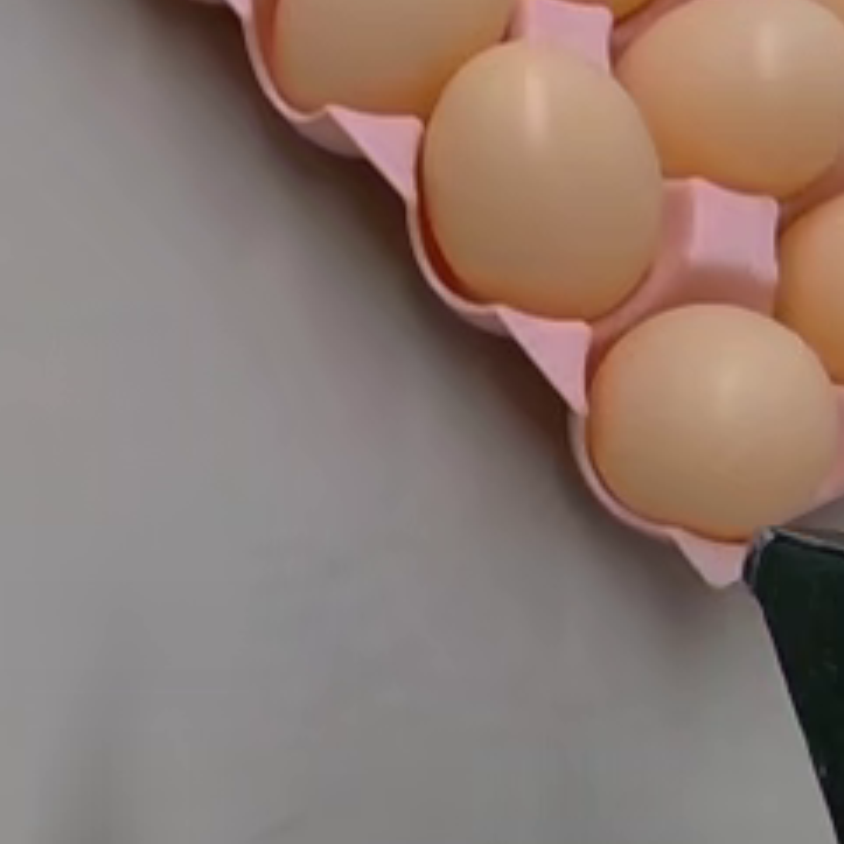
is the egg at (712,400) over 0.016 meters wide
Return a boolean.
true

